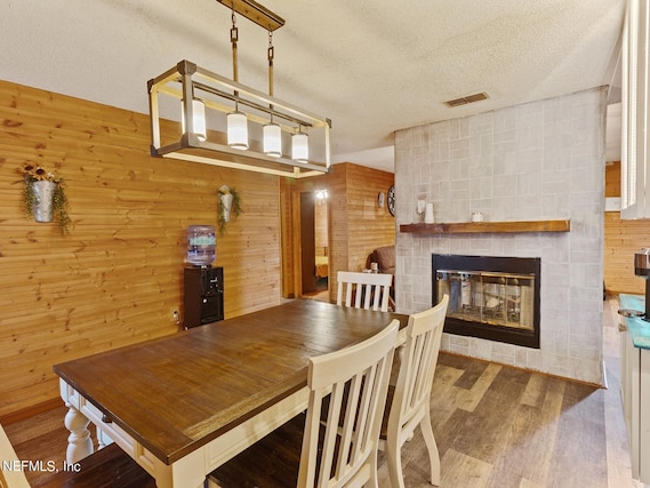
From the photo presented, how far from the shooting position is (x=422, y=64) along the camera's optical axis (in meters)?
2.31

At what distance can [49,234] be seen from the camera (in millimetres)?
2636

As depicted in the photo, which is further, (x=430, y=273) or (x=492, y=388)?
(x=430, y=273)

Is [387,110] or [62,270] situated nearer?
[62,270]

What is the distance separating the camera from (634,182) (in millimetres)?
1693

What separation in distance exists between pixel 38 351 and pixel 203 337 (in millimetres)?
1789

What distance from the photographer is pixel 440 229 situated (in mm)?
3481

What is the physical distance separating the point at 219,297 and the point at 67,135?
1.90 metres

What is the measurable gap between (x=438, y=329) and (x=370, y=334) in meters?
0.38

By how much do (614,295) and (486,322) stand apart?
16.1ft

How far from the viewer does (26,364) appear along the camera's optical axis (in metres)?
2.53

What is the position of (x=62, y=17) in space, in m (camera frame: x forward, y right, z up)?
(1.77, -1.40, 1.21)

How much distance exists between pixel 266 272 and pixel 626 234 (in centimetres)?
678

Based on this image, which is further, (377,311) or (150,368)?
(377,311)

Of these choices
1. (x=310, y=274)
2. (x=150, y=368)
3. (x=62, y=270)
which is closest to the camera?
(x=150, y=368)

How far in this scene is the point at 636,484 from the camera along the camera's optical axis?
176cm

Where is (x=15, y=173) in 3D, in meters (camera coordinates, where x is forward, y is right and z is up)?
(2.47, -2.31, 0.53)

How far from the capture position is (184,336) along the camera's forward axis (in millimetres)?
1816

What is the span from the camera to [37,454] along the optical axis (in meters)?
2.08

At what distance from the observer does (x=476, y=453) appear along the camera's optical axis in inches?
79.5

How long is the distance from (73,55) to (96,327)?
2114mm

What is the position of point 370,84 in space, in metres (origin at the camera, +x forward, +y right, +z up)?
(2.61, 0.36, 1.25)

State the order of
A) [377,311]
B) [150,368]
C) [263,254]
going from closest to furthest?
[150,368]
[377,311]
[263,254]
